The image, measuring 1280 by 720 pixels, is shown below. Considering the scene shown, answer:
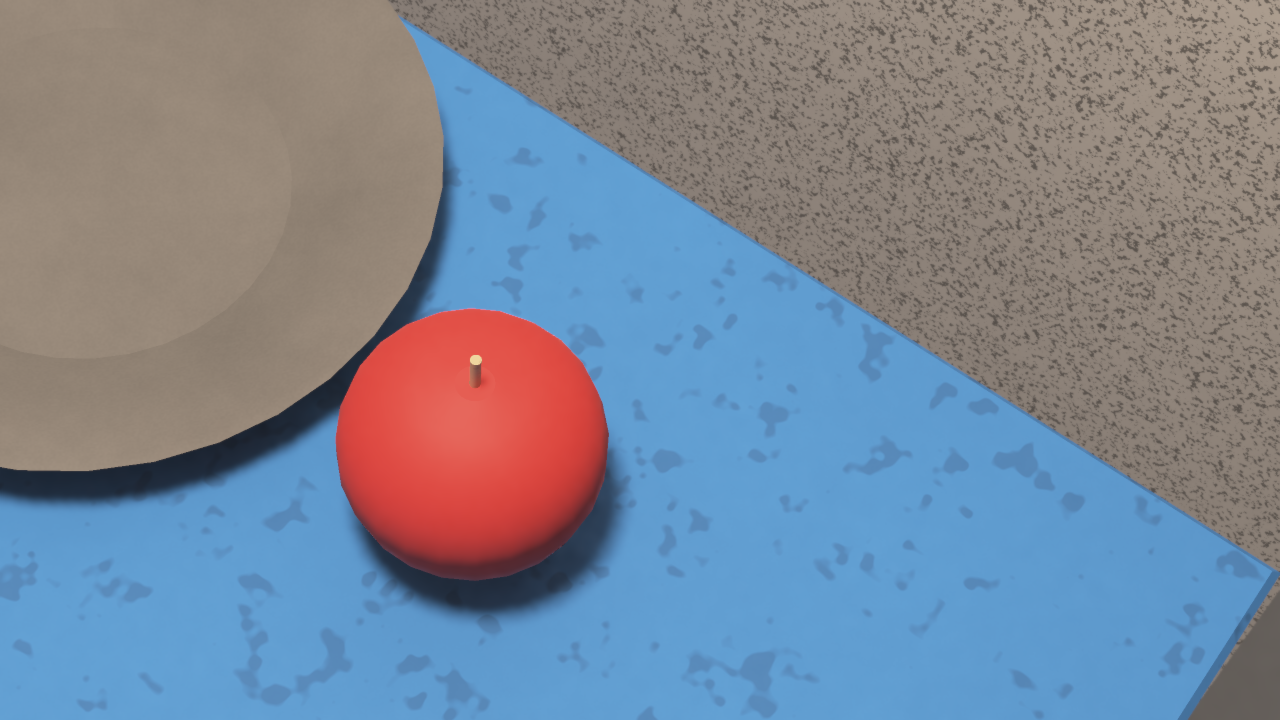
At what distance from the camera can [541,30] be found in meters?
0.955

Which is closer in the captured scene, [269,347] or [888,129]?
[269,347]

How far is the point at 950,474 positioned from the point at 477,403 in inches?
5.00

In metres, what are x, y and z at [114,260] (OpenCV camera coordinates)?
(-0.127, -0.024, 0.607)

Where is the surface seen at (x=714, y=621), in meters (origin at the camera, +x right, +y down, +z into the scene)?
(0.017, 0.060, 0.576)

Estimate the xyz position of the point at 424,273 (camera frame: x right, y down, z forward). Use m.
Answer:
(-0.053, -0.021, 0.616)

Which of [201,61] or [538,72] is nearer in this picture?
[201,61]

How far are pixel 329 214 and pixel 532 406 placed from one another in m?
0.101

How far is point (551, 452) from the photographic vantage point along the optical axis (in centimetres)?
53.9

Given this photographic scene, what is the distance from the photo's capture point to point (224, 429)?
1.870ft

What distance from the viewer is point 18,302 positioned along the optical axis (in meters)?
0.599

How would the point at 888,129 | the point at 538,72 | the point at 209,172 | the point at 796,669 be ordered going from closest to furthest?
the point at 796,669 → the point at 209,172 → the point at 888,129 → the point at 538,72

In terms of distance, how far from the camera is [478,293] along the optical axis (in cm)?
61.5

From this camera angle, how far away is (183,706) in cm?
55.7

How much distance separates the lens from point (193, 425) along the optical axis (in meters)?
0.572

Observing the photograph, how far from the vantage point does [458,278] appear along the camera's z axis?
61.6cm

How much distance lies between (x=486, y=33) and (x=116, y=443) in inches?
17.38

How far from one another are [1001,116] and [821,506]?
26.7 centimetres

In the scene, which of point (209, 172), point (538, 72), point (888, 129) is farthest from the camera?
point (538, 72)

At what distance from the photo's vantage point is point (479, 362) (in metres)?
0.529

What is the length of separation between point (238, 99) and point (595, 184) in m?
0.092

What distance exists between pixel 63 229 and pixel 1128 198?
0.361 meters
